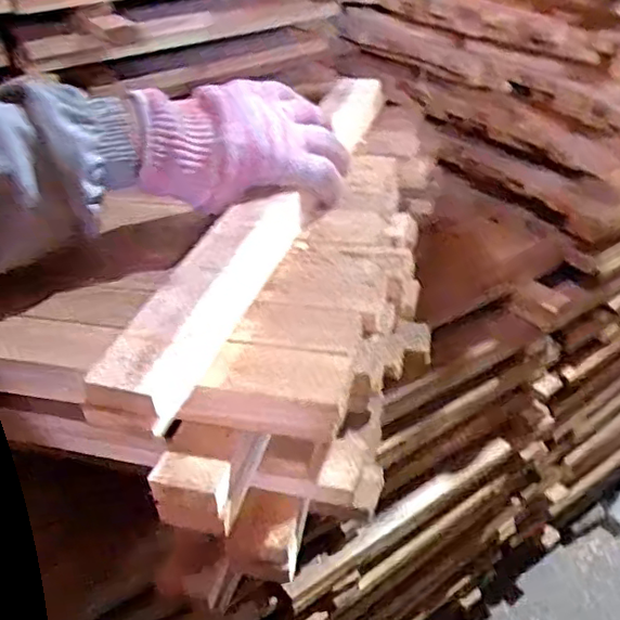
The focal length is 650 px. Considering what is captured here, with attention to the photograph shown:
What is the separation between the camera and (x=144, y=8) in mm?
884

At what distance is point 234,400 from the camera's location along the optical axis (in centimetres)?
37.3

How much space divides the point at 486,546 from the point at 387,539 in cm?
34.7

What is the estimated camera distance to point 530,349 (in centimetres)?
87.1

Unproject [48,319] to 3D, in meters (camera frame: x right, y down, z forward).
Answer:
(-0.173, 0.006, 0.434)

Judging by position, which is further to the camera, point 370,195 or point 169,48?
point 169,48

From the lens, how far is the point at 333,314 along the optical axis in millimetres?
418

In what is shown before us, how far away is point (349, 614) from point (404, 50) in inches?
34.53

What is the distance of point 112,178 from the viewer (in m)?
0.448

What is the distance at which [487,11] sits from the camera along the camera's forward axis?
0.878m

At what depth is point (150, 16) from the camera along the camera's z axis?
89.7 centimetres

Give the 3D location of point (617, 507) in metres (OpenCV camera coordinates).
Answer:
(0.713, 0.459, 1.519)

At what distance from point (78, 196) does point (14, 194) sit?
3.9cm

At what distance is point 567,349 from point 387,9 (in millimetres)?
603

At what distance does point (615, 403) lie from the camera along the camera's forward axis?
47.49 inches

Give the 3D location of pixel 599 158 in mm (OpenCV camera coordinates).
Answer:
(374, -195, 846)

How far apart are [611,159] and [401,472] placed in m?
0.484

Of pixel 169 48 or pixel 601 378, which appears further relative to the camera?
pixel 601 378

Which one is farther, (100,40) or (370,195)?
(100,40)

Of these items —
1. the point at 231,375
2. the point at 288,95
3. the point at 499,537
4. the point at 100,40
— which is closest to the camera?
the point at 231,375

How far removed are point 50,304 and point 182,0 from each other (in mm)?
629

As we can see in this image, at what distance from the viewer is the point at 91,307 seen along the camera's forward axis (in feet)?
1.446

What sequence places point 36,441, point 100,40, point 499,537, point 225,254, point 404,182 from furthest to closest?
point 499,537 > point 100,40 > point 404,182 > point 36,441 > point 225,254
